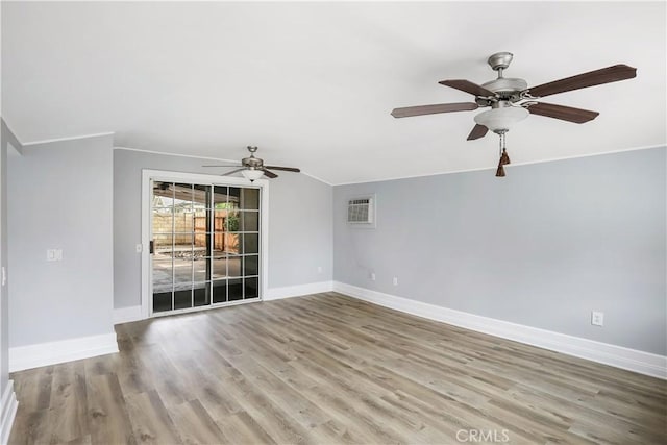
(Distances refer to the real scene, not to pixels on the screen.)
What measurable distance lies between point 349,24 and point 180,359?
3.39 metres

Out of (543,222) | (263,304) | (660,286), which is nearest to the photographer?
(660,286)

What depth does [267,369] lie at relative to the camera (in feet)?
10.6

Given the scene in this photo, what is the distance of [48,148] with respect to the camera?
11.1 ft

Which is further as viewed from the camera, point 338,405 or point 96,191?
point 96,191

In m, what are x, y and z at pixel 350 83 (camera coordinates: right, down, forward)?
(0.13, -1.05, 2.56)

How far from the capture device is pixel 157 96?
274 cm

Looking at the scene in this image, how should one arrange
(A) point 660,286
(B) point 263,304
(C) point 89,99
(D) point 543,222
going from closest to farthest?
(C) point 89,99 < (A) point 660,286 < (D) point 543,222 < (B) point 263,304

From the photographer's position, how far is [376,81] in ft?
8.25

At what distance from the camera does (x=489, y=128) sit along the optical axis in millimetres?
2184

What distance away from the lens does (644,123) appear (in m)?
2.84

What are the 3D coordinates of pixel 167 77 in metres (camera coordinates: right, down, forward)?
(-1.17, -1.02, 2.38)

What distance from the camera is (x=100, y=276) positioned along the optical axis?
3615 mm

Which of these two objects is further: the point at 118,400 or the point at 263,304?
the point at 263,304

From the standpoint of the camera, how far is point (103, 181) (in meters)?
3.62

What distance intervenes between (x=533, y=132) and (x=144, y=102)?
11.8 ft

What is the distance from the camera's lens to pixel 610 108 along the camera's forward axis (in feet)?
8.96

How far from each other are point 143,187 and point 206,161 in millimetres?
1015

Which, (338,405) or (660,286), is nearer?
(338,405)

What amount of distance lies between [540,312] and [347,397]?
2.53 metres

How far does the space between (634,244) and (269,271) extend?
4945mm

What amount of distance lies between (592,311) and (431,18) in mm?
3404

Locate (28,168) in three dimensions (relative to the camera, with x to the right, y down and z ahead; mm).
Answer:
(-2969, -528, 3291)
